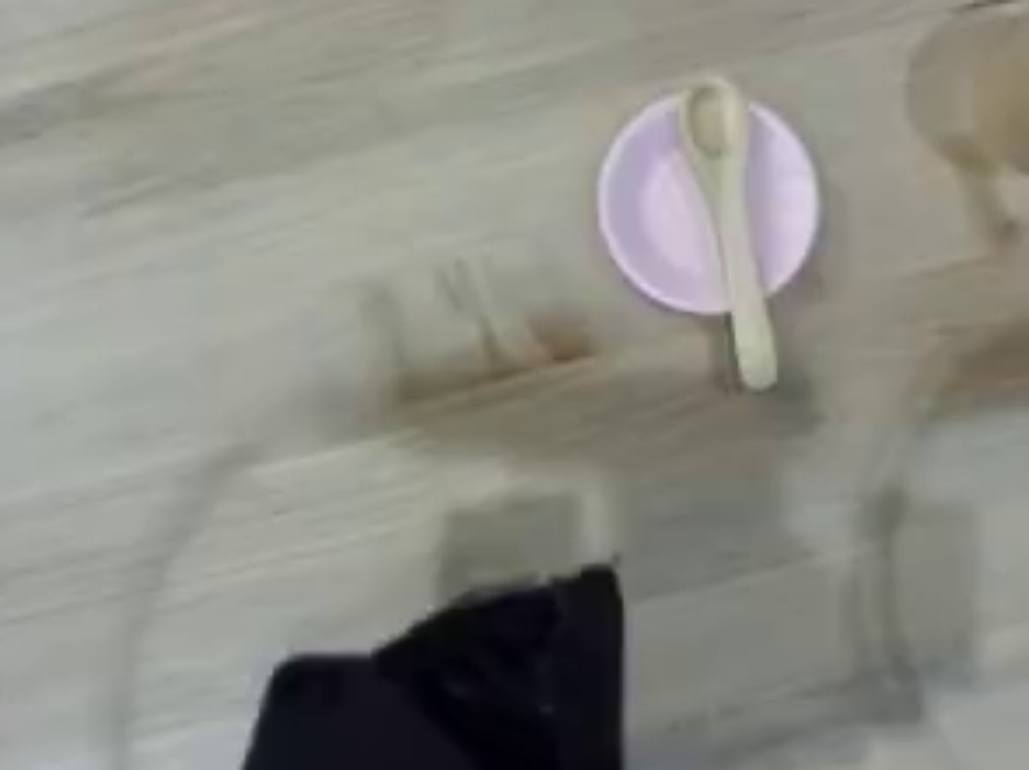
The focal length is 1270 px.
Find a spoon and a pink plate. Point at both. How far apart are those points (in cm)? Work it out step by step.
Spoon: at (712, 110), depth ≈ 45.0 cm
Pink plate: at (656, 229), depth ≈ 45.9 cm
Difference across the image ≈ 4.5 cm
Depth difference = 45.9 - 45.0 = 0.9 cm
Total distance = √(difference across the image² + depth difference²) = √(4.5² + 0.9²) = 4.6 cm
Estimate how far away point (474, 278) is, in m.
0.458
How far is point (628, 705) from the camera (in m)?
0.465
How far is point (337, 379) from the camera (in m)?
0.454
